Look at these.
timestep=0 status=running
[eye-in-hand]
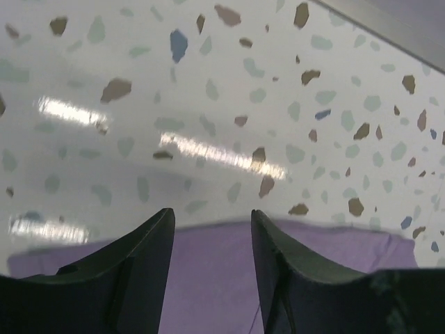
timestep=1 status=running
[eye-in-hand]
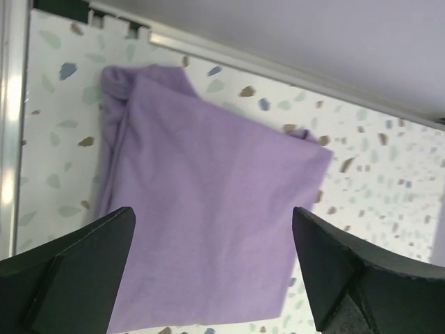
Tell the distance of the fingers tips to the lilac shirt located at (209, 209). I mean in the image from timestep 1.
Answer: About 11.6cm from the lilac shirt located at (209, 209).
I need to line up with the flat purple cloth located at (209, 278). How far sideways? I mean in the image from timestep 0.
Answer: That's 0.7cm to the left.
